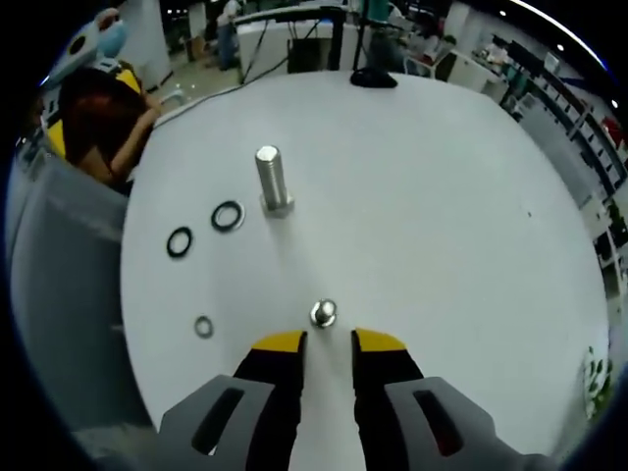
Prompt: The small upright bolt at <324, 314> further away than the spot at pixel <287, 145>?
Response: no

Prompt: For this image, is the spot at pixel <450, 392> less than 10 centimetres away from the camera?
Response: yes

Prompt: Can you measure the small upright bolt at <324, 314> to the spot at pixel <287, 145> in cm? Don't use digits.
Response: twenty centimetres

